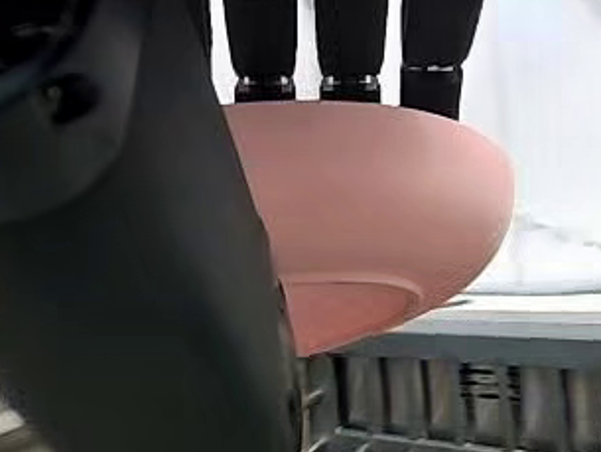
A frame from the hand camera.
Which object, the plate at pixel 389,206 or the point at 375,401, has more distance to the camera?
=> The point at 375,401
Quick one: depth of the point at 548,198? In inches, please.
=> Approx. 18.1 inches
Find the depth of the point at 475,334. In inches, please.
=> Approx. 13.1 inches
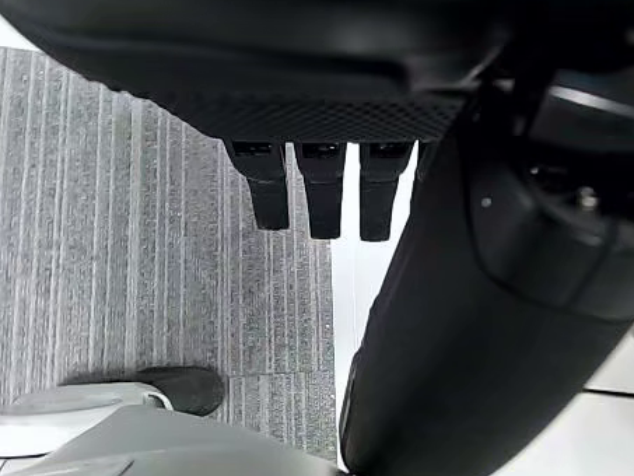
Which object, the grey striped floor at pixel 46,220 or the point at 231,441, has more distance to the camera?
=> The grey striped floor at pixel 46,220
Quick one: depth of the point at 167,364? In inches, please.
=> Approx. 21.1 inches
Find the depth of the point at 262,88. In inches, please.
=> Approx. 2.3 inches
